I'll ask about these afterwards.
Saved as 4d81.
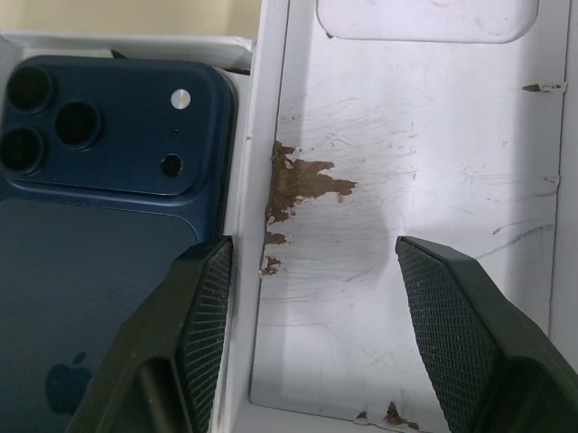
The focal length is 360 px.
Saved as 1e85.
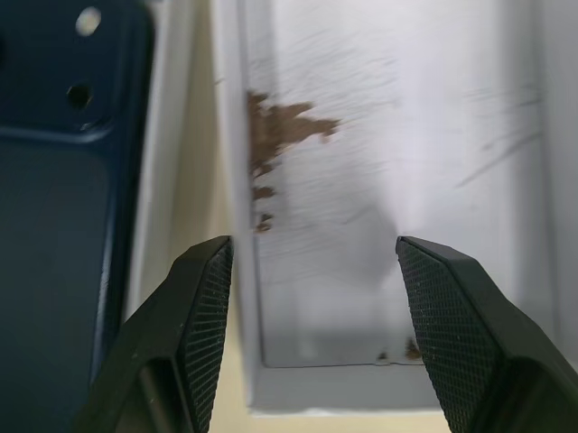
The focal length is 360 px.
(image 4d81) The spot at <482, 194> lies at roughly 10.7cm from the camera.
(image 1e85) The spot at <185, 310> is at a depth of 6.4cm.
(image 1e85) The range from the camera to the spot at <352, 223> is 10.8cm.
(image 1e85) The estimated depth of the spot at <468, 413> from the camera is 6.5cm.
